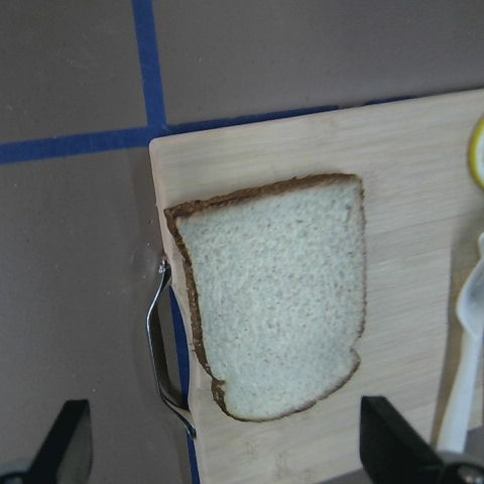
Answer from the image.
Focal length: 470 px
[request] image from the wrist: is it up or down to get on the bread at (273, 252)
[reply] up
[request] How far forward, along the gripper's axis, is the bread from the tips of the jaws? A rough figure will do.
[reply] approximately 0.10 m
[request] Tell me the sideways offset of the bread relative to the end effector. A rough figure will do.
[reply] 0.03 m right
